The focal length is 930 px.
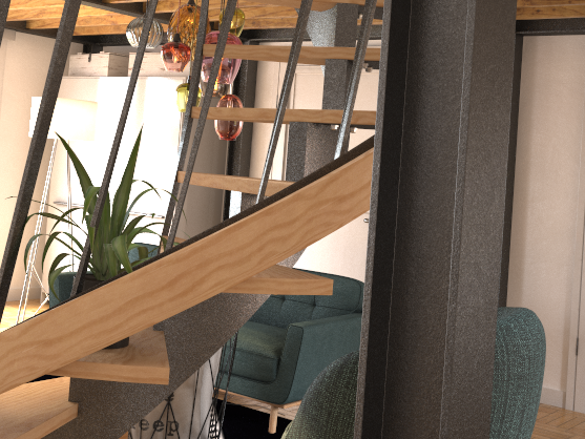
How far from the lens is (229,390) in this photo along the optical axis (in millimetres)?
5039

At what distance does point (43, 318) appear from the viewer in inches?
87.6

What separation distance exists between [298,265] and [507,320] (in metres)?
4.21

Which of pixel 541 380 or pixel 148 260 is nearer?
pixel 148 260

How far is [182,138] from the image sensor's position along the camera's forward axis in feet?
10.6

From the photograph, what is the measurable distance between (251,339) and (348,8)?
2.26 metres

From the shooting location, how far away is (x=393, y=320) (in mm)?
1344

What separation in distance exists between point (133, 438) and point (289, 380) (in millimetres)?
904

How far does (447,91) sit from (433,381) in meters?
0.40

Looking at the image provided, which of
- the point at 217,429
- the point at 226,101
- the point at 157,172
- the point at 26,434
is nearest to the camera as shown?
the point at 26,434

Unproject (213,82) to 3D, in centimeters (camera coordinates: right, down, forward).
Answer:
(-19, -34, 228)

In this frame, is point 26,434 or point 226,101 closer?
point 26,434

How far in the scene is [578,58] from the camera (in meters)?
6.00

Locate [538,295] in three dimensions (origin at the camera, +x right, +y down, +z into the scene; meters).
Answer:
(1.57, 0.48, 6.18)

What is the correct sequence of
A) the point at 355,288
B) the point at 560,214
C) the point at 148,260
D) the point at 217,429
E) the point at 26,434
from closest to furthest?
the point at 148,260 < the point at 26,434 < the point at 217,429 < the point at 355,288 < the point at 560,214

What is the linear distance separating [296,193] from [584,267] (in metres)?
4.11

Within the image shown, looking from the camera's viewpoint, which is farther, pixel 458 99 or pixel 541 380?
pixel 541 380

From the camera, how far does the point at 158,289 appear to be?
2.23m

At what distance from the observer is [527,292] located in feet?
20.4

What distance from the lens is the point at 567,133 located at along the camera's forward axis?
19.8 ft

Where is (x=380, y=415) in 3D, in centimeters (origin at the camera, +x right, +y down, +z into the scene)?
(12, 27, 135)

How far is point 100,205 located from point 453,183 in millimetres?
1197

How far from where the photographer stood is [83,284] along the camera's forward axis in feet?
7.59
